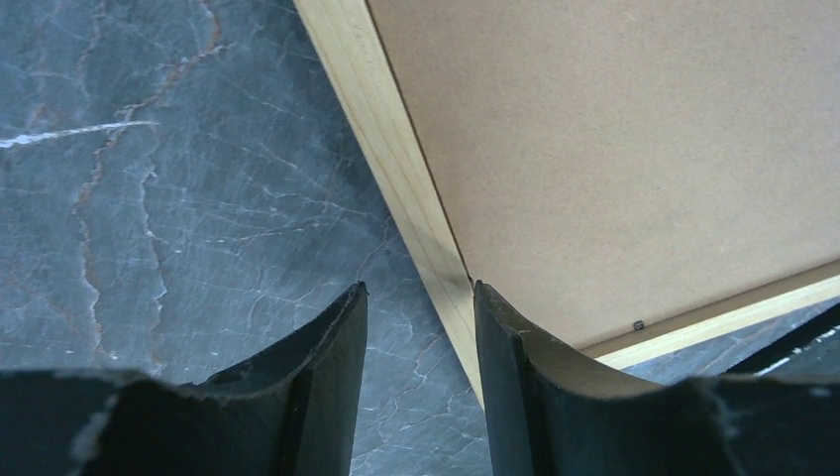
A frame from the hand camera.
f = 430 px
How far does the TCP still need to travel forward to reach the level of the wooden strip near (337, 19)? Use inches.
0.9
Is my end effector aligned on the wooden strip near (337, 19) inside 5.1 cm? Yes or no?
No
